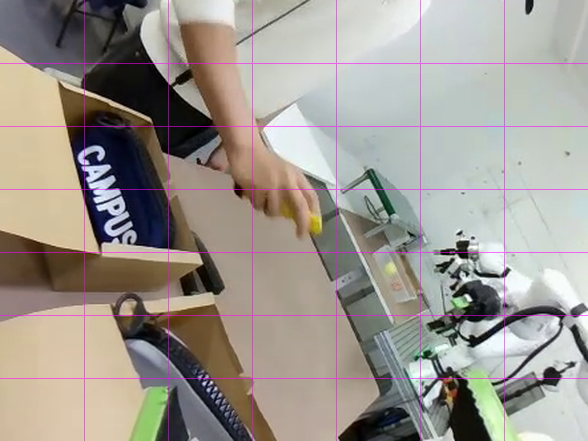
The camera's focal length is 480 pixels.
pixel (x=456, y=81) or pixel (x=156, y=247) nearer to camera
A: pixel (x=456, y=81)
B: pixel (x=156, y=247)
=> B
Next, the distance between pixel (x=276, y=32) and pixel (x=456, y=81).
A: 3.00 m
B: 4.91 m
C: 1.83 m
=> A
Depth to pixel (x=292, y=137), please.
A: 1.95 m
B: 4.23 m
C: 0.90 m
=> A
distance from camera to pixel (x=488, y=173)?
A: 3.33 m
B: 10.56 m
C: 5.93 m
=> A
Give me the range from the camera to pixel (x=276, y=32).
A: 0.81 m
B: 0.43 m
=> A
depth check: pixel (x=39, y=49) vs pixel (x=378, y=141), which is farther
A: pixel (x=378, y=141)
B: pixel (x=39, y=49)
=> A
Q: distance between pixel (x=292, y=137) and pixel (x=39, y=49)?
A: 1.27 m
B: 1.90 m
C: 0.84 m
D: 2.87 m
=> A
